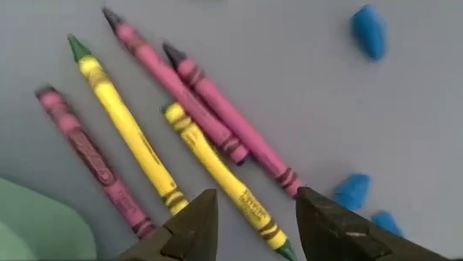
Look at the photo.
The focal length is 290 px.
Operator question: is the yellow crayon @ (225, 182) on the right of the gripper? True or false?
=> False
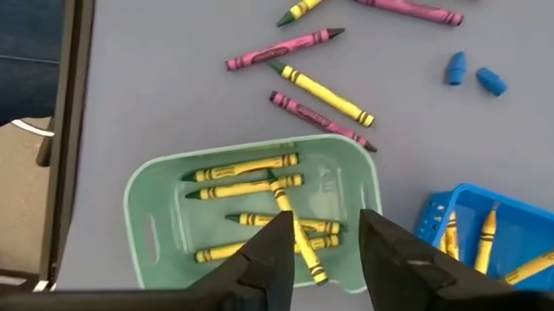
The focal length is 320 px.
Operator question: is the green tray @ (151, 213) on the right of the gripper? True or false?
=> False
